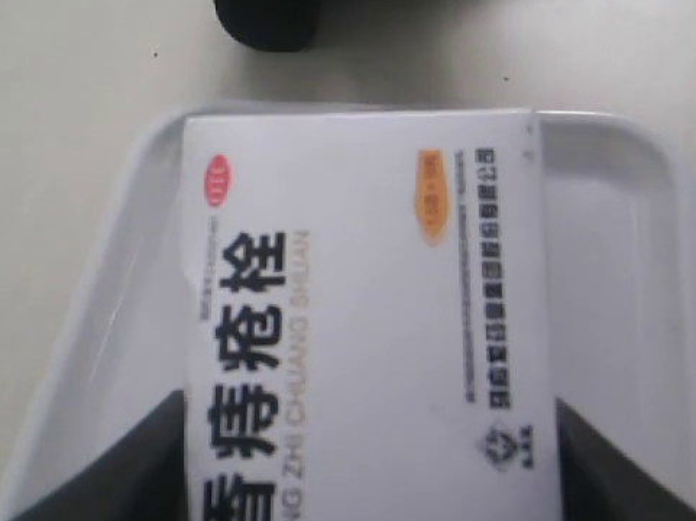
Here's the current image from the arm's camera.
Question: Between point (375, 447) and point (83, 220), what's the distance, in centimetres?
Answer: 22.5

Question: farther from camera: point (342, 12) than point (646, 491)?
Answer: Yes

Question: Relative to point (375, 447), how far back does point (60, 138) sit, in centimetres?
Answer: 21.6

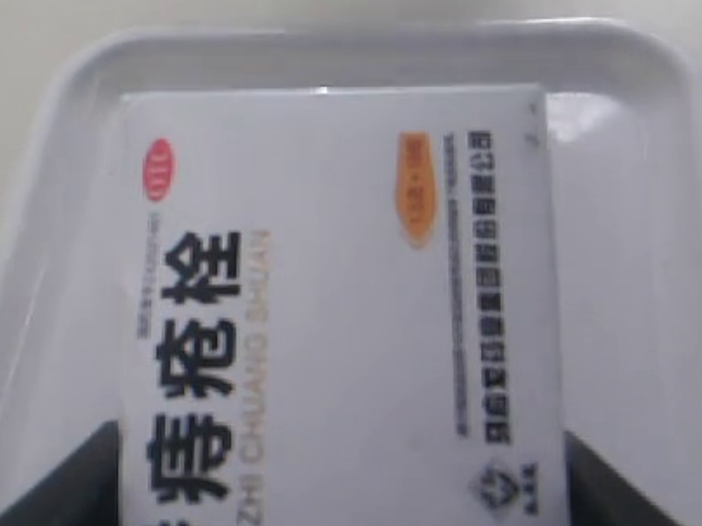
Question: Between point (496, 250) and point (636, 117), what's the distance, in centimetres?
Answer: 18.6

Question: farther from camera: point (636, 117) than point (150, 497)?
Answer: Yes

Question: Relative to point (496, 250), how far back does point (560, 51) sit, in centimetres?
Answer: 17.9

